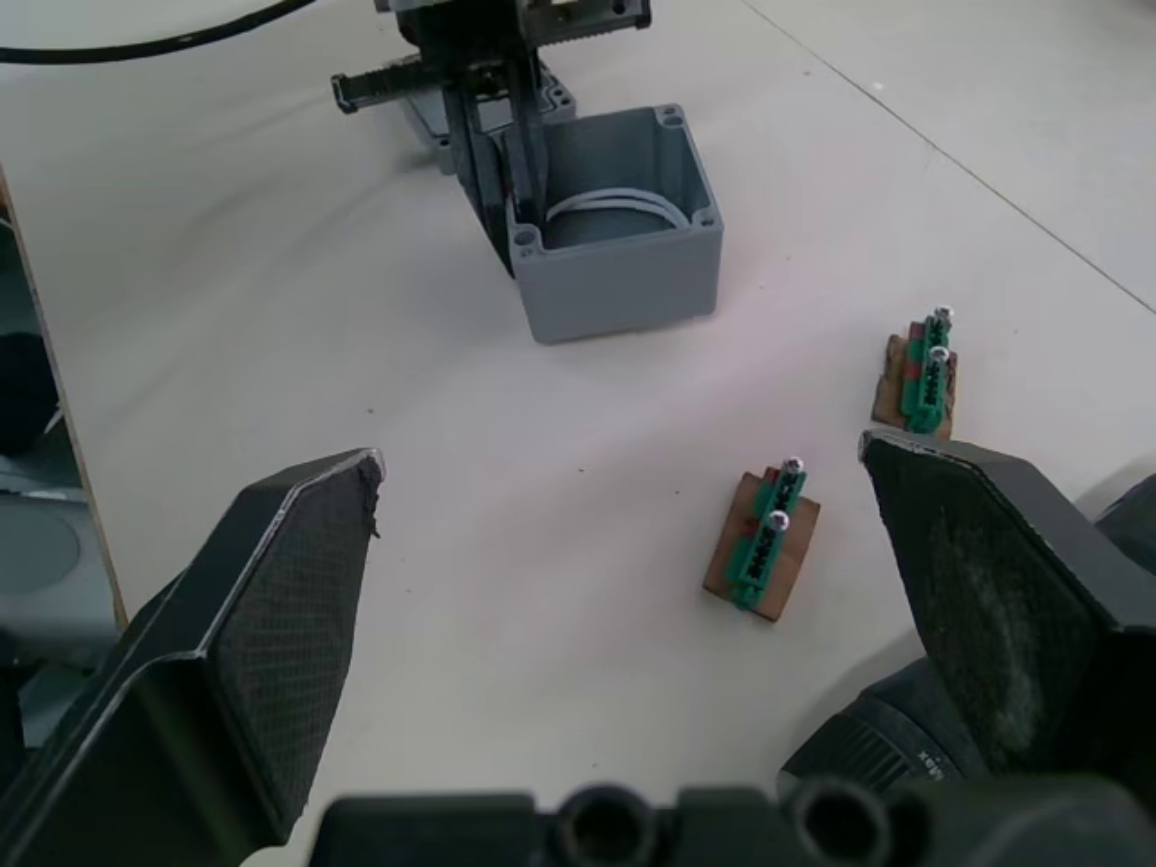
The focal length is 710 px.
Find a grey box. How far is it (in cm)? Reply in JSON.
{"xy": [596, 271], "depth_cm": 23.9}
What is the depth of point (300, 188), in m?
0.32
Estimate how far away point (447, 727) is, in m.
0.20
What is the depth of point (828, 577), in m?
0.22
